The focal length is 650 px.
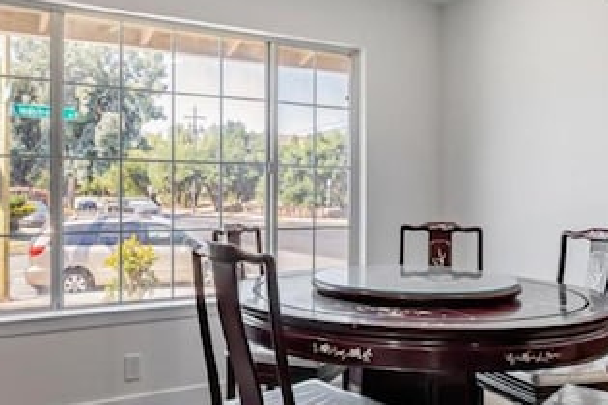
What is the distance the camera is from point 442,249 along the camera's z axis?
358cm

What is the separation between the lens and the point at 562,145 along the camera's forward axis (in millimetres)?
3845

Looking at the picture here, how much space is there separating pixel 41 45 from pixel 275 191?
5.22 feet

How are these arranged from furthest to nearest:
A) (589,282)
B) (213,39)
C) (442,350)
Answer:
(213,39) > (589,282) > (442,350)

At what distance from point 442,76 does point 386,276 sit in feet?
7.89

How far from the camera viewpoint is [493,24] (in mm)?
4270

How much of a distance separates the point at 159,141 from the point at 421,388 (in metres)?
2.16

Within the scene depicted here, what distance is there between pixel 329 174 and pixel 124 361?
70.1 inches

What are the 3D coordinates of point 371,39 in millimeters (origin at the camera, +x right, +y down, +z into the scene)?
(459, -1106, 4413)

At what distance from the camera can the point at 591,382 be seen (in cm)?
246

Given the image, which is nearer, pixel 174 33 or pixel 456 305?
pixel 456 305

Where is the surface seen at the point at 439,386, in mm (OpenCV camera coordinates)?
(474, 646, 2281)

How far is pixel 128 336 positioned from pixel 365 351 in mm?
2031

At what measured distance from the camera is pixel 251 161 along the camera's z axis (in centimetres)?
406

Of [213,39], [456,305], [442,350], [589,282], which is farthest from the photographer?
[213,39]

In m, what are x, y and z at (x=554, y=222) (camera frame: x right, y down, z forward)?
(1.51, 0.12, 3.90)

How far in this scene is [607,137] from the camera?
11.8ft

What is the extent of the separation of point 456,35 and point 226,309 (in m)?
3.27

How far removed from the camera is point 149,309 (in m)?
3.61

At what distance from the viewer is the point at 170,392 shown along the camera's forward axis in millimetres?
3646

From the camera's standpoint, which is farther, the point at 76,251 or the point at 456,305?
the point at 76,251

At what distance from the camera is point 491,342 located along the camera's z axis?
186cm
